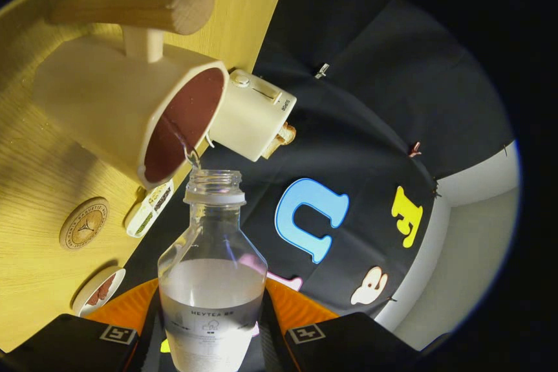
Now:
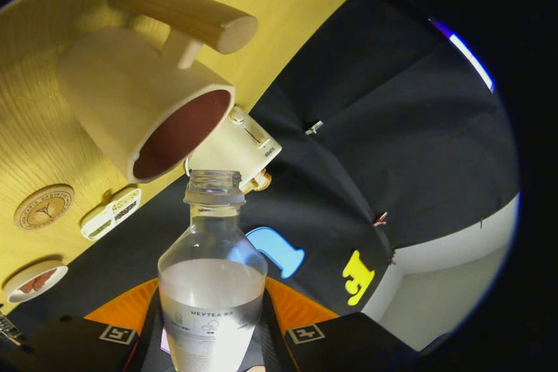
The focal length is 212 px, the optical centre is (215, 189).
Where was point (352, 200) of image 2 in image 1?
[381, 136]
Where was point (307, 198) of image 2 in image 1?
[338, 142]
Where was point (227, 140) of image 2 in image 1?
[239, 103]
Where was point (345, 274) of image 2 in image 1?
[394, 213]
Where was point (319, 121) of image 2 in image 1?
[325, 64]
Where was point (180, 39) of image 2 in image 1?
[135, 34]
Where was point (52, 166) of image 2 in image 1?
[76, 186]
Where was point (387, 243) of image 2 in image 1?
[428, 174]
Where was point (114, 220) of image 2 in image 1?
[154, 211]
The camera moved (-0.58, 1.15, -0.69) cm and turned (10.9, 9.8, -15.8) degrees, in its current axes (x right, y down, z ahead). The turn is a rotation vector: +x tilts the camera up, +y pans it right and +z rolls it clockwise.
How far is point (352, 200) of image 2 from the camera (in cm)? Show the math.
In image 1: (381, 136)
Lens distortion: too large to triangulate
Estimated depth ≈ 106.7 cm
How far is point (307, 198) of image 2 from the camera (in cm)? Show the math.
In image 1: (338, 142)
Lens distortion: too large to triangulate
Estimated depth ≈ 94.5 cm
